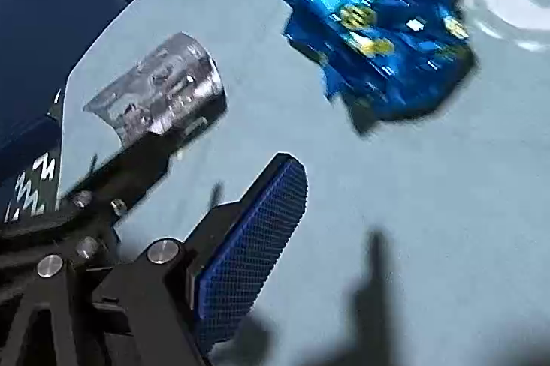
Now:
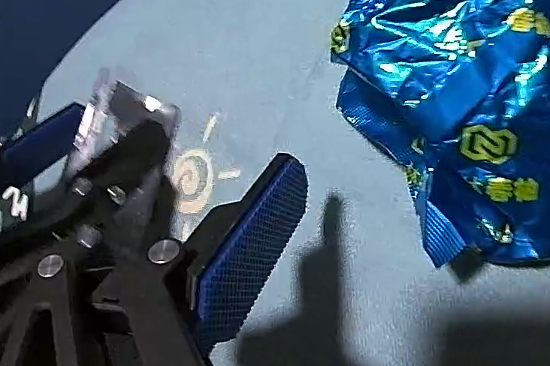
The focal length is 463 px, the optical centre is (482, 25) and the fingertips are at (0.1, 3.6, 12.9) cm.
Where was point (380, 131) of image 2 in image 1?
[306, 39]
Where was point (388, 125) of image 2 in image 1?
[308, 33]
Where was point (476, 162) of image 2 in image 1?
[351, 30]
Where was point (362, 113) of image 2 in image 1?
[295, 31]
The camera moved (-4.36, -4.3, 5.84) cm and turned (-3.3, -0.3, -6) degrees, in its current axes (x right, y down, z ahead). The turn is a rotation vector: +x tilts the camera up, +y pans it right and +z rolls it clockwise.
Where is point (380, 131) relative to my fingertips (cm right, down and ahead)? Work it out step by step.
Match in image 1: (306, 39)
Lens distortion: small
Without the rotation = (306, 39) rotated by (3.3, 0.3, 6) degrees = (309, -6)
Disparity in y = -6 − 131 = -137 px
Pixels from centre = -6 − 25 = -31 px
Depth = (focal length × move down − pixels from centre × move ahead) ÷ disparity = (463 × (-4.3) − (-31) × 5.84) ÷ (-137) = (-1990.9 − (-181.04)) ÷ (-137) = -1809.86 ÷ (-137) = 13.2 cm
Right of the camera = (x − centre x) × depth ÷ focal length = (380 − 482) × 13.2 ÷ 463 = -2.9 cm
Down from the camera = (y − centre y) × depth ÷ focal length = (131 − 25) × 13.2 ÷ 463 = 3.0 cm
Offset = (right, down, depth) − fingertips = (-2.9, 3.0, 13.2) − (0.1, 3.6, 12.9) = (-3.0, -0.6, 0.3) cm
Between the fingers? maybe
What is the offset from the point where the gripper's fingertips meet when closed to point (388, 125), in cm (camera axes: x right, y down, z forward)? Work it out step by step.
Match in image 1: (308, 33)
Lens distortion: small
Without the rotation = (308, 33) rotated by (3.3, 0.3, 6) degrees = (312, -12)
Disparity in y = -12 − 125 = -137 px
Pixels from centre = -12 − 25 = -37 px
Depth = (focal length × move down − pixels from centre × move ahead) ÷ disparity = (463 × (-4.3) − (-37) × 5.84) ÷ (-137) = (-1990.9 − (-216.08)) ÷ (-137) = -1774.82 ÷ (-137) = 13.0 cm
Right of the camera = (x − centre x) × depth ÷ focal length = (388 − 482) × 13.0 ÷ 463 = -2.6 cm
Down from the camera = (y − centre y) × depth ÷ focal length = (125 − 25) × 13.0 ÷ 463 = 2.8 cm
Offset = (right, down, depth) − fingertips = (-2.6, 2.8, 13.0) − (0.1, 3.6, 12.9) = (-2.7, -0.8, 0.1) cm
Between the fingers? maybe
